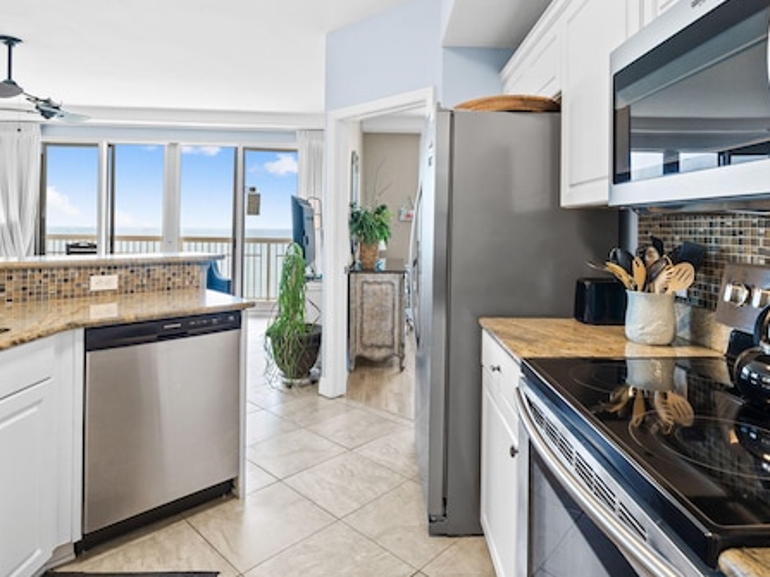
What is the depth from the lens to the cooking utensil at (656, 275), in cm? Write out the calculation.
Edges: (665, 256), (646, 290)
Physical size across the line of sight ~ 11.8 cm
Size in pixels = sqrt((665 - 646)**2 + (290 - 256)**2) = 39 px
Focal length ~ 490 px
Depth = focal length * physical size / size in pixels = 490 * 11.8 / 39 = 148.3 cm
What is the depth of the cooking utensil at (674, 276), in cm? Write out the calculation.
Edges: (653, 284), (695, 274)
Physical size across the line of sight ~ 12.4 cm
Size in pixels = sqrt((695 - 653)**2 + (284 - 274)**2) = 43 px
Depth = focal length * physical size / size in pixels = 490 * 12.4 / 43 = 141.3 cm
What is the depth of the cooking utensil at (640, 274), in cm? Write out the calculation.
Edges: (638, 256), (641, 291)
Physical size across the line of sight ~ 10.4 cm
Size in pixels = sqrt((641 - 638)**2 + (291 - 256)**2) = 35 px
Depth = focal length * physical size / size in pixels = 490 * 10.4 / 35 = 145.6 cm
